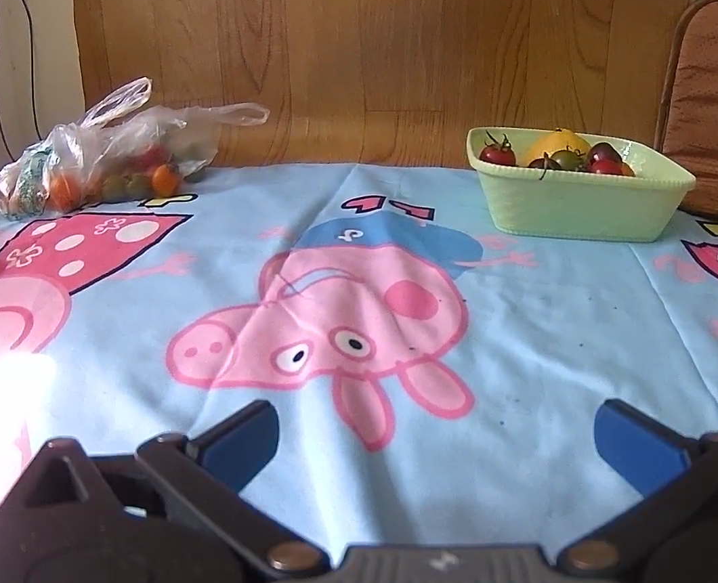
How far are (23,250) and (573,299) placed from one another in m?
0.442

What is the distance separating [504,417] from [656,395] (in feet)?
0.239

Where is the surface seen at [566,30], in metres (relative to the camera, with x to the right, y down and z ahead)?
(0.207, -0.276, 0.444)

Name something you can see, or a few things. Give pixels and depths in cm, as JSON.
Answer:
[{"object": "tablecloth", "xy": [34, 371], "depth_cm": 23.8}]

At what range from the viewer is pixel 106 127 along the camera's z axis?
0.470 meters

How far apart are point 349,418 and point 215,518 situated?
5.23 inches

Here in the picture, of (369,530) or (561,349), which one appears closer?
(369,530)

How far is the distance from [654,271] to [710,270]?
4.7 centimetres

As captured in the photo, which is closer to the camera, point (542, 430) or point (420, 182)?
point (542, 430)

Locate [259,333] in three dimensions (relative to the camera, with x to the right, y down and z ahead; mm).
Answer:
(-52, 22, 260)

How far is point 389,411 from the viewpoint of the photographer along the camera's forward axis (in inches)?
8.16

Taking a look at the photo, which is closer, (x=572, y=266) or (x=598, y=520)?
(x=598, y=520)

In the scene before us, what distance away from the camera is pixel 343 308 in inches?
10.76

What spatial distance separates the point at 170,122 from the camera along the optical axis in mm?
466

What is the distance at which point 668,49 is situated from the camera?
0.424 metres

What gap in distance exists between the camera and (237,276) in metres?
0.314

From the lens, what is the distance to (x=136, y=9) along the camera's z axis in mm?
523

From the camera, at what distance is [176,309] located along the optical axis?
0.935 ft
